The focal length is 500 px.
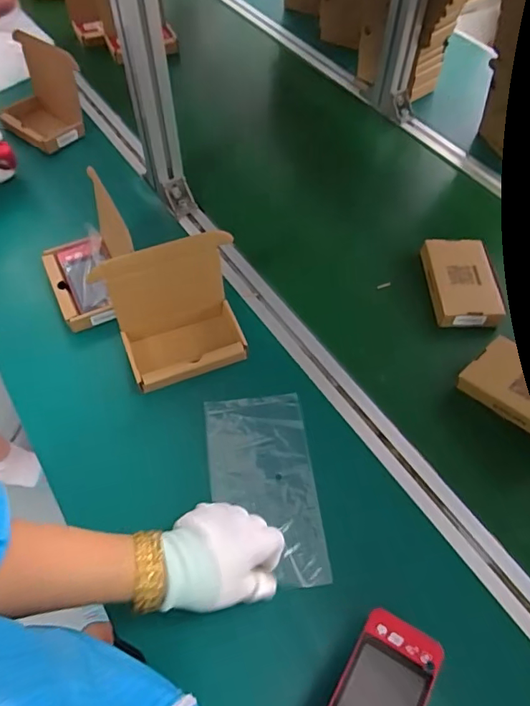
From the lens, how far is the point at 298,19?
1.218 m

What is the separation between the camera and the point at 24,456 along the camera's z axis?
4.353 feet

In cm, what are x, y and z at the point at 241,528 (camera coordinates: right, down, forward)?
(-2.0, 15.2, 43.2)

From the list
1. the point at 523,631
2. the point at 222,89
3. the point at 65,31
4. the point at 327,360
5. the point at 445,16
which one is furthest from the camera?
the point at 65,31

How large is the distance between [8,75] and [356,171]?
2.348 feet

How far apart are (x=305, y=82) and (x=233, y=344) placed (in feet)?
2.429

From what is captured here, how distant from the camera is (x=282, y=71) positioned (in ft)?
3.560

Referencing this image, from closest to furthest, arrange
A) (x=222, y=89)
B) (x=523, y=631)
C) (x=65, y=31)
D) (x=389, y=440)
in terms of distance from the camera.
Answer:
(x=523, y=631)
(x=389, y=440)
(x=222, y=89)
(x=65, y=31)

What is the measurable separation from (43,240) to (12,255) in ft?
0.165

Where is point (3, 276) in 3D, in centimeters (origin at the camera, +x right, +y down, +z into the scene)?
(-36.2, -10.6, 68.7)

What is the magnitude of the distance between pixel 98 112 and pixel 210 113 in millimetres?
253

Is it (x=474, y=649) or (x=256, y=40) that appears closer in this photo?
(x=474, y=649)

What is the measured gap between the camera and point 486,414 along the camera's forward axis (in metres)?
0.593

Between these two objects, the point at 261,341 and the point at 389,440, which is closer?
the point at 389,440

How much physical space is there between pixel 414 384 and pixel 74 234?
521 millimetres

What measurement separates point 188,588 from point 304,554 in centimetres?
13.8

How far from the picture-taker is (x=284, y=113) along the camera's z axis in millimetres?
1061

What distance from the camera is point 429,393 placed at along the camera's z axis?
0.609 metres

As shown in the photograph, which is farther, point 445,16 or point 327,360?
point 445,16

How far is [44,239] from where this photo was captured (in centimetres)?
73.4

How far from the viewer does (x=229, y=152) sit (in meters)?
1.076

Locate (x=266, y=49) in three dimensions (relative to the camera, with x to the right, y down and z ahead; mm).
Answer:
(4, -685, 1117)

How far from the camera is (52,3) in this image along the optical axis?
1.228 metres
